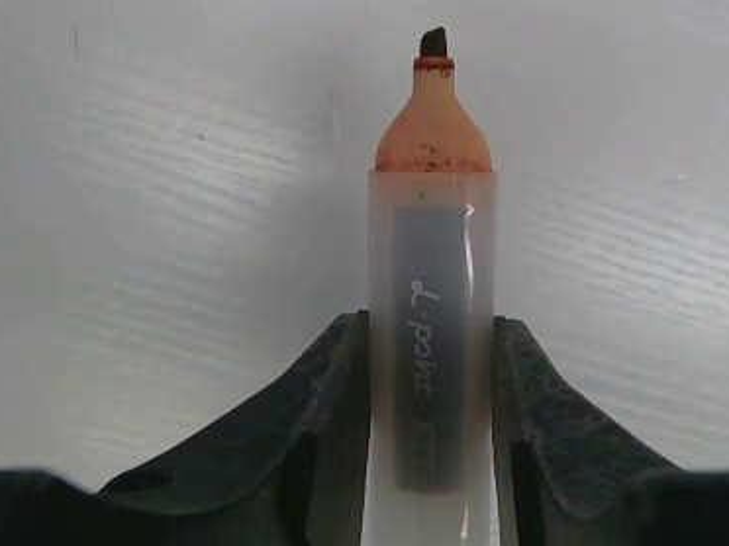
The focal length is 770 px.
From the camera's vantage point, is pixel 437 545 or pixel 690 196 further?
pixel 690 196

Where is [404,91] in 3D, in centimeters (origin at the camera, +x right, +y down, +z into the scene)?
(0.9, -4.2, 17.7)

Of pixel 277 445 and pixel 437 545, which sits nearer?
pixel 277 445

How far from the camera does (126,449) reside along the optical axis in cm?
19.0

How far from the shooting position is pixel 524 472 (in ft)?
0.242

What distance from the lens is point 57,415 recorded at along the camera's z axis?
189 millimetres

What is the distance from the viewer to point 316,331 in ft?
0.610

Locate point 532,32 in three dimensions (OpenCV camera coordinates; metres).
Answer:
(0.039, -0.057, 0.175)

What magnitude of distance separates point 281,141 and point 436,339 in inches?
2.77

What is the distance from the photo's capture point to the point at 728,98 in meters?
0.178

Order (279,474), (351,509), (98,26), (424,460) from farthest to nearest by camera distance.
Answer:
(98,26), (424,460), (351,509), (279,474)

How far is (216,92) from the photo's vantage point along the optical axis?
0.581 feet

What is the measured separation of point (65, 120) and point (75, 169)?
0.036 ft

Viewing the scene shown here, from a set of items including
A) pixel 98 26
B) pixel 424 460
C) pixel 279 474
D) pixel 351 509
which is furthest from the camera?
pixel 98 26

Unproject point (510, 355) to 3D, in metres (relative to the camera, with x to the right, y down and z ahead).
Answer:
(0.022, 0.013, 0.116)

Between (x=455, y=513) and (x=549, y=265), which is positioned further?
(x=549, y=265)

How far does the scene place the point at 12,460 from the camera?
0.623ft

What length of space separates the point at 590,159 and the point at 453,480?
8.7 cm

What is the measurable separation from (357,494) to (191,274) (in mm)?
81

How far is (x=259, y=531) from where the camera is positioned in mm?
67

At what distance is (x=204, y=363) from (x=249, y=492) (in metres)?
0.122

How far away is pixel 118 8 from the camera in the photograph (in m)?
0.174

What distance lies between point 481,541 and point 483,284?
49 mm
